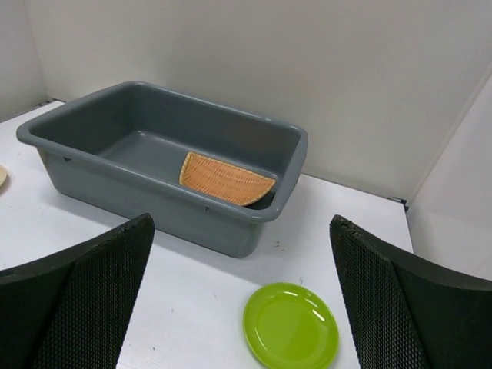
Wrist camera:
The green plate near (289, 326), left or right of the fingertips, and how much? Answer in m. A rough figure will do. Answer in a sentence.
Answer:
Centering the tool tip on the green plate near (289, 326) calls for a sideways translation of 0.06 m to the right.
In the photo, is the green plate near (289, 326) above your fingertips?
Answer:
No.
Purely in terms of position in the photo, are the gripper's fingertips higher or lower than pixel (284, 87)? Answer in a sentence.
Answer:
In the photo, the gripper's fingertips appear lower than pixel (284, 87).
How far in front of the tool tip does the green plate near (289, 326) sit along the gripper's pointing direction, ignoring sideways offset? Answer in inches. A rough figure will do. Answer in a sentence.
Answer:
For the fingertips to be even with the green plate near (289, 326), the arm must advance 2 in.
